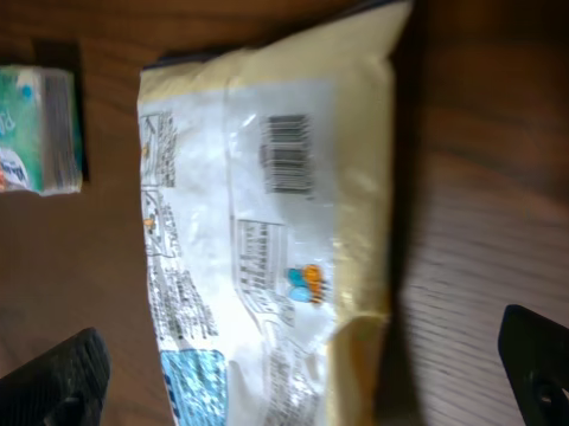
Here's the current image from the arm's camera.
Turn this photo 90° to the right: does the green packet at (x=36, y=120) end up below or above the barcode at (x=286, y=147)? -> above
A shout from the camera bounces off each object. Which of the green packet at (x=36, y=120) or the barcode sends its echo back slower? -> the green packet
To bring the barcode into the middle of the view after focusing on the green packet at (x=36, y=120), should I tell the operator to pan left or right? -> right
